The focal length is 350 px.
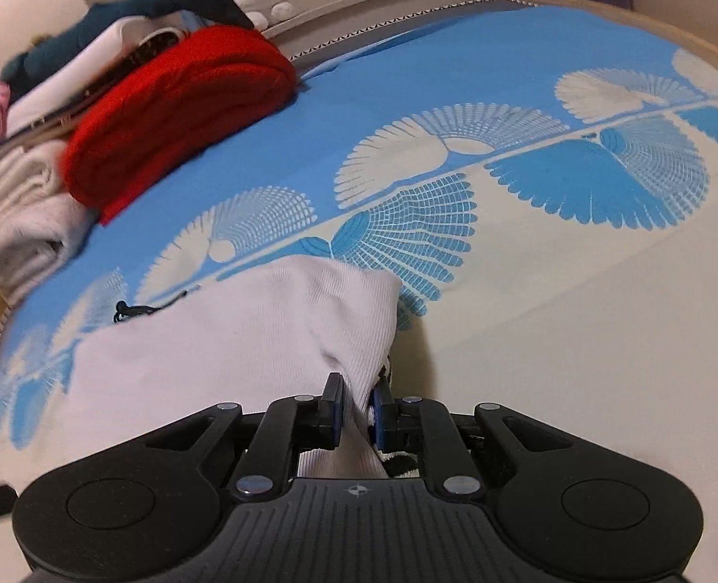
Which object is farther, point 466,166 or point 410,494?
point 466,166

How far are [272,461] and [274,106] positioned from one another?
28.39 inches

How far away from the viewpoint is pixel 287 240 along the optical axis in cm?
34.4

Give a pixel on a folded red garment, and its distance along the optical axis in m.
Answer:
[173,107], 0.549 m

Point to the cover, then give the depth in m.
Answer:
(597, 313), 0.184 m

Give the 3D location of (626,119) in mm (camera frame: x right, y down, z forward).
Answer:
(304, -199, 280)

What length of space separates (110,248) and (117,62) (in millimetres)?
426

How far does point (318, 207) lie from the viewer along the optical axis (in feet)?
1.185

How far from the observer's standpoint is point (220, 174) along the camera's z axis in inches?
21.21

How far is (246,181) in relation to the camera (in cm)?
47.4

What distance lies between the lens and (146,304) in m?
0.384

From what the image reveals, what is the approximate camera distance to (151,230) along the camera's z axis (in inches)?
20.47

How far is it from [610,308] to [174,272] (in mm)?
448

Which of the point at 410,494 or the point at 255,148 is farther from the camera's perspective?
the point at 255,148

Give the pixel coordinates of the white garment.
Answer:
[250,332]

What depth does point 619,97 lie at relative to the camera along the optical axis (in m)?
0.308

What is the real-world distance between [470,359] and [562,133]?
0.273 m

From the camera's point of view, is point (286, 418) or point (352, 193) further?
point (352, 193)

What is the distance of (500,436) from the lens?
7.2 cm

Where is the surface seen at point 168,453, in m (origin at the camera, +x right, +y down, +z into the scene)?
(-0.040, 0.033, 0.060)
